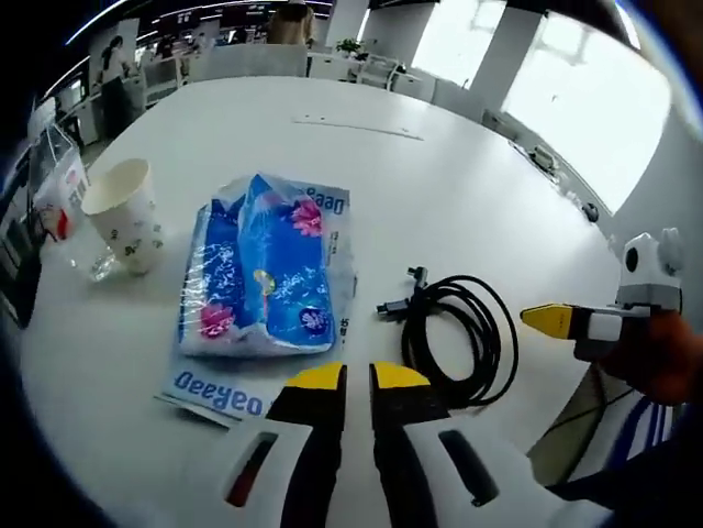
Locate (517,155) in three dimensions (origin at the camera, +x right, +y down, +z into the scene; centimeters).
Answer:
(82.9, -55.2, 90.2)

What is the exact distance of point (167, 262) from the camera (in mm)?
153

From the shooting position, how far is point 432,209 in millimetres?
294

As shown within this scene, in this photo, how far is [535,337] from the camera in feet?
0.687

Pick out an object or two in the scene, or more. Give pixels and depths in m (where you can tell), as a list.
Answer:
- paper cup (123, 215)
- white round table (363, 187): 0.282 m
- blue tissue pack (264, 281)
- coiled black cable (456, 341)

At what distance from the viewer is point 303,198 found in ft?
0.638

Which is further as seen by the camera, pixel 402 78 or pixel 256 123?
pixel 402 78

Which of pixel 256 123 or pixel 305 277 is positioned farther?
pixel 256 123

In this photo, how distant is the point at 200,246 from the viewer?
14.8 cm

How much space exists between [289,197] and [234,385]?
0.500 ft

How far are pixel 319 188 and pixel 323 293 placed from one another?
4.02 inches

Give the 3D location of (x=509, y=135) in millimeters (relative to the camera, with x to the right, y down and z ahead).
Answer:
(1607, -1344, 1816)

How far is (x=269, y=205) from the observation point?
17.9 centimetres

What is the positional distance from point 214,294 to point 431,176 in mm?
354

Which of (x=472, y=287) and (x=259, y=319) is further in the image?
(x=472, y=287)

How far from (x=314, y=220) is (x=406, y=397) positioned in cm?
16.1

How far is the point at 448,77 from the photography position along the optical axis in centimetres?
253.7

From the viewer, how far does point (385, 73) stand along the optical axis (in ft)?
8.040
